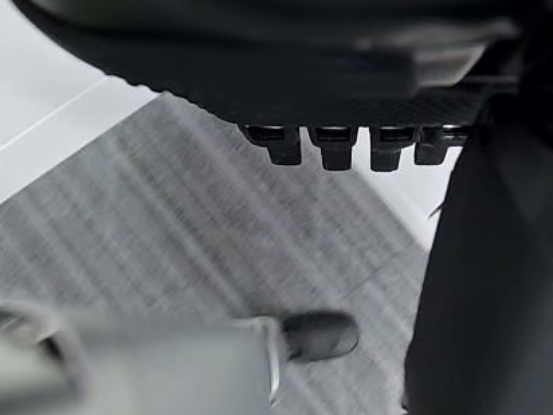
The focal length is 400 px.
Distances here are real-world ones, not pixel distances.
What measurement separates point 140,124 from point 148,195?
118mm

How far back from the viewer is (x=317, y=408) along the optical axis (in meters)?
0.569

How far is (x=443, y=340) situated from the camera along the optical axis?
57 millimetres

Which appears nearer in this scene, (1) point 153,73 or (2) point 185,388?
(1) point 153,73

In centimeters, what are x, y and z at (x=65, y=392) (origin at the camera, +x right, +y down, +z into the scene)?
(-6.2, 5.6, 13.2)

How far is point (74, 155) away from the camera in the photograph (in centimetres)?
70.2

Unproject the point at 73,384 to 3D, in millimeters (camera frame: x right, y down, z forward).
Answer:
(-61, 55, 135)

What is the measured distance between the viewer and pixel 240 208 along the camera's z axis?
646 millimetres

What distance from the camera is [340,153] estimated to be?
13.1 centimetres

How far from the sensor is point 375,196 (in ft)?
2.026

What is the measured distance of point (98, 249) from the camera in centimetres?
66.6

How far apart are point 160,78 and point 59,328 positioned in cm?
11.8

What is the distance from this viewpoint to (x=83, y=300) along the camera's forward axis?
654 millimetres

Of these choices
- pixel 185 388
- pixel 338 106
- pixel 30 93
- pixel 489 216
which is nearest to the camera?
pixel 489 216

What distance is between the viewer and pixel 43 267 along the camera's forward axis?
673 millimetres

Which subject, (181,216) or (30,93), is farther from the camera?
(181,216)

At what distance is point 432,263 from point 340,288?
54.9 cm

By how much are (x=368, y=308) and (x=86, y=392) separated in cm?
49.9

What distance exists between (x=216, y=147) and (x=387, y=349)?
0.413 metres

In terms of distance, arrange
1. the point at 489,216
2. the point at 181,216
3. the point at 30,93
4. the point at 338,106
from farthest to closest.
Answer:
the point at 181,216 → the point at 30,93 → the point at 338,106 → the point at 489,216

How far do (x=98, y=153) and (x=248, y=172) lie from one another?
23.5 centimetres

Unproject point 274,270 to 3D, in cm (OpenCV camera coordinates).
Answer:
(-0.2, 9.6, 61.9)

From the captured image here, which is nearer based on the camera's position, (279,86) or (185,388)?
(279,86)
